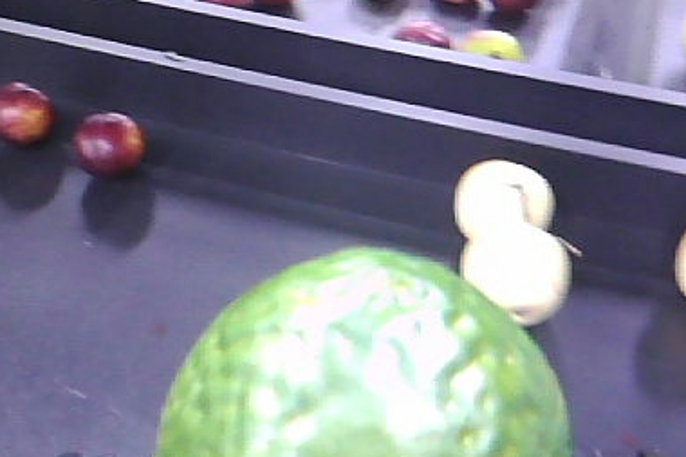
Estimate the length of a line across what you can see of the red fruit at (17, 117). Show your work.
Actual span ≈ 5.8 cm
Opposite edges: (6, 140), (33, 86)
Apparent span = √((33 - 6)² + (140 - 86)²) = 60 px
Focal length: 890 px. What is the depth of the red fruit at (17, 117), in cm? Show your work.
Distance from the camera = focal length × actual span / apparent span = 890 × 5.8 / 60 = 86.0 cm
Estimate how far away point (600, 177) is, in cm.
82.4
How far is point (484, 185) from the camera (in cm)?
77.2
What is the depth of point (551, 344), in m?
0.722
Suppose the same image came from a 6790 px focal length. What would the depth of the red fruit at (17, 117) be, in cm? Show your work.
Distance from the camera = focal length × actual span / apparent span = 6790 × 5.8 / 60 = 656.4 cm
